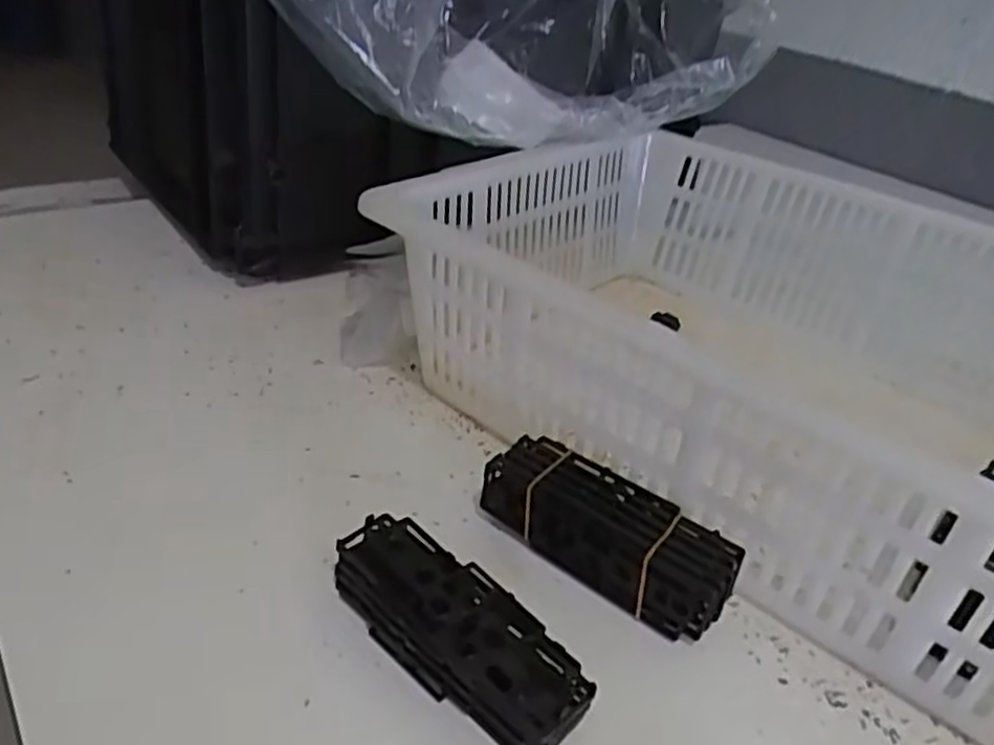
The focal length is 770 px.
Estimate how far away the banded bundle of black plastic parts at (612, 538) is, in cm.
40.7
